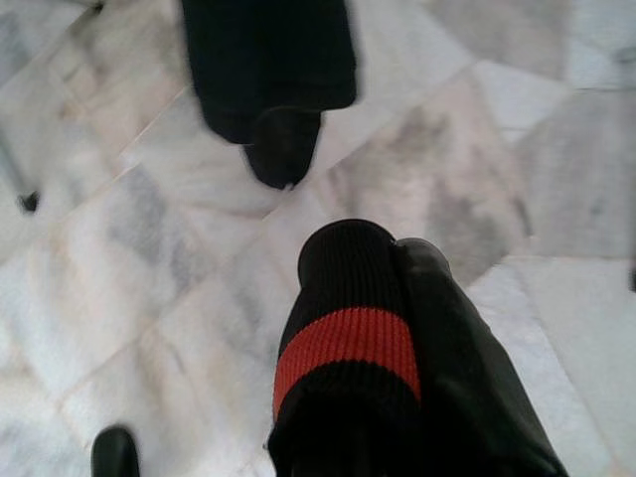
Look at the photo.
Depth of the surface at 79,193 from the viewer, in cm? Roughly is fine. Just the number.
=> 75
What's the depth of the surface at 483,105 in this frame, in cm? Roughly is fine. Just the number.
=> 78
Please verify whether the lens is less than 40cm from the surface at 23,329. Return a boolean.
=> False
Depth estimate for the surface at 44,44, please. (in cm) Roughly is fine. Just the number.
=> 87
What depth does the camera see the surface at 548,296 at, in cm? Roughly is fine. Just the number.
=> 67
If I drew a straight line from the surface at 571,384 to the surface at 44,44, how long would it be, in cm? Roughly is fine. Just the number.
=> 122
